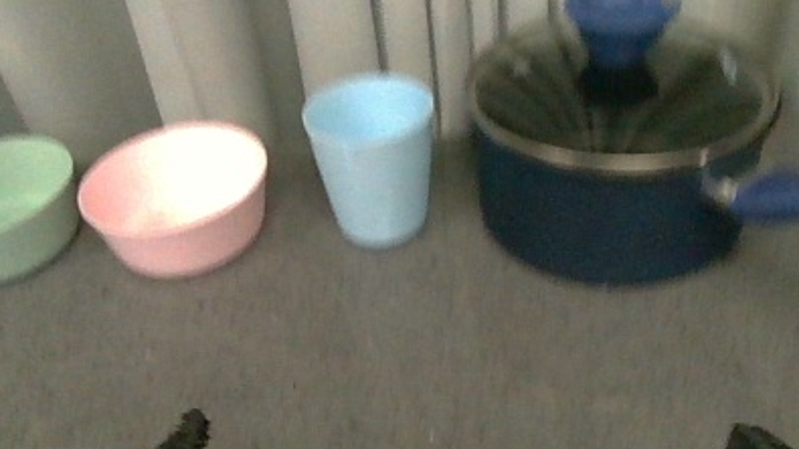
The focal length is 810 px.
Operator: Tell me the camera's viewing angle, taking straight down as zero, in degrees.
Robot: 54
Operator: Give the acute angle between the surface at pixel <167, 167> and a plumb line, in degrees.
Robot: 35
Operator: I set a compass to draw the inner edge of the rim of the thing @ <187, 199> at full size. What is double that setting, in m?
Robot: 0.104
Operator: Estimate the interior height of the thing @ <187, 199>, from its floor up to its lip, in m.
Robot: 0.041
